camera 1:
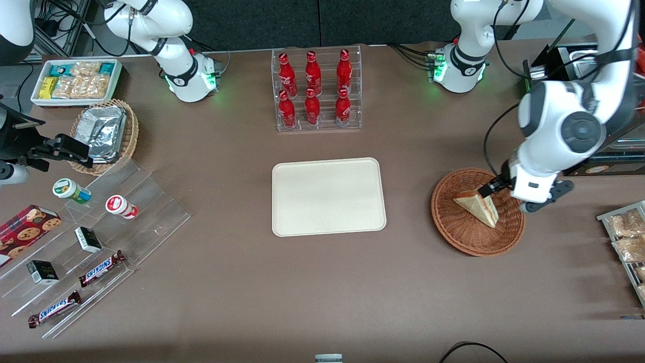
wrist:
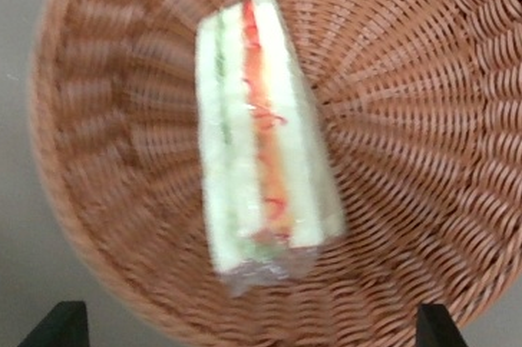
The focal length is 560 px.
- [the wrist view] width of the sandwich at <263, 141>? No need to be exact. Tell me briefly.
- Around 59 mm, I'd say.
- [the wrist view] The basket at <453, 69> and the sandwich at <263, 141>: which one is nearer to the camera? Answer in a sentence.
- The sandwich is nearer.
